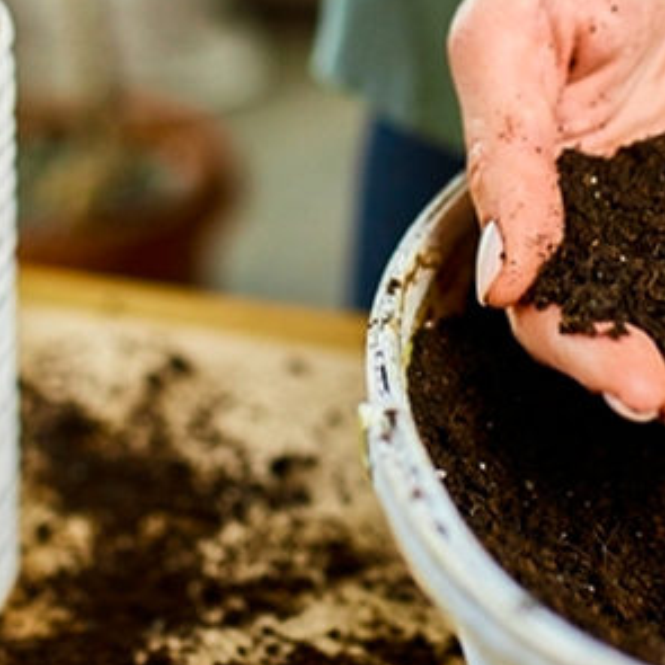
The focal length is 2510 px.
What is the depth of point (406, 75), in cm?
94.1
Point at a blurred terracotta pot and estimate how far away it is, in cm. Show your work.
Pixel: (125, 190)
Edge pixels: (21, 190), (235, 190)
Apparent span = 235 - 21 = 214 px
True span ≈ 13.0 cm
Depth = focal length × true span / apparent span = 2510 × 13.0 / 214 = 152.5 cm
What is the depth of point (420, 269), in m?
0.674
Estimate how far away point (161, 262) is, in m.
1.476
